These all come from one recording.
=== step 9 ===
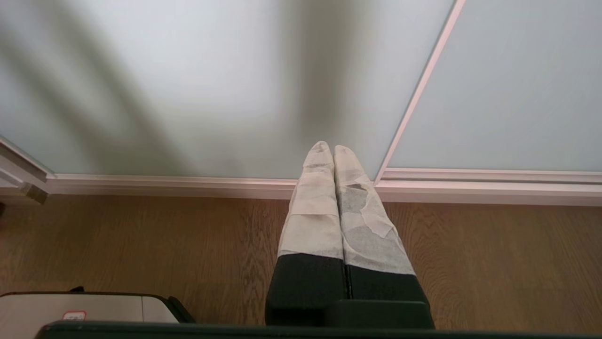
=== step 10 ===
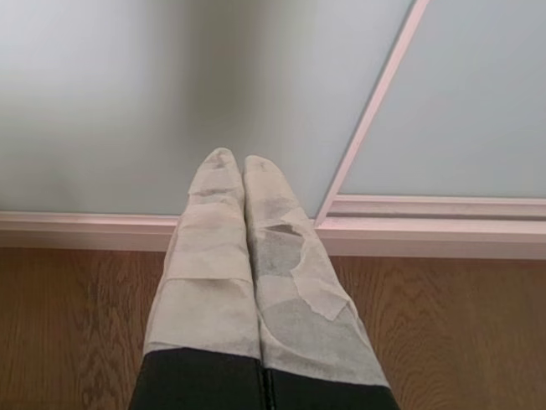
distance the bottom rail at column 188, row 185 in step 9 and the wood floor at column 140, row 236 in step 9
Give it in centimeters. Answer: approx. 18.0 centimeters
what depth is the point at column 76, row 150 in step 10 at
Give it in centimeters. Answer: approx. 60.8 centimeters
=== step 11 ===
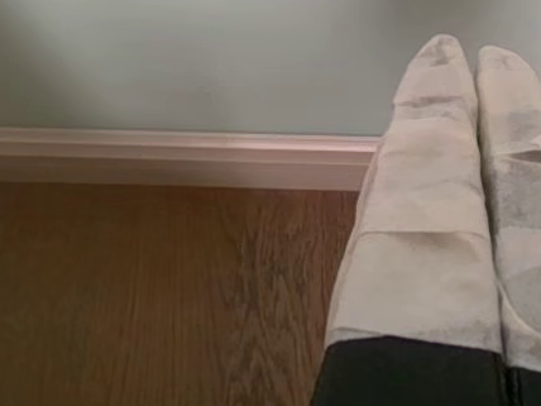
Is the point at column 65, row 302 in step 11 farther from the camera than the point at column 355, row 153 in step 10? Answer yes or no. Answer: yes
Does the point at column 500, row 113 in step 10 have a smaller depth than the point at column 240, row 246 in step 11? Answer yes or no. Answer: yes
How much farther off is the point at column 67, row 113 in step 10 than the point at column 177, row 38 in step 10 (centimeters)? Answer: approx. 7.8 centimeters
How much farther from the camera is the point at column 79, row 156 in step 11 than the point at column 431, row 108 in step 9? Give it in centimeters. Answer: 30.2 centimeters
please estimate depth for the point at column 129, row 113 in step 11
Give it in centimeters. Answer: approx. 76.8 centimeters
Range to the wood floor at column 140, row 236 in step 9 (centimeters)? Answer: approx. 77.9 centimeters
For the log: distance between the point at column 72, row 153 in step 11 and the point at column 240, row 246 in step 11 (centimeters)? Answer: approx. 18.6 centimeters
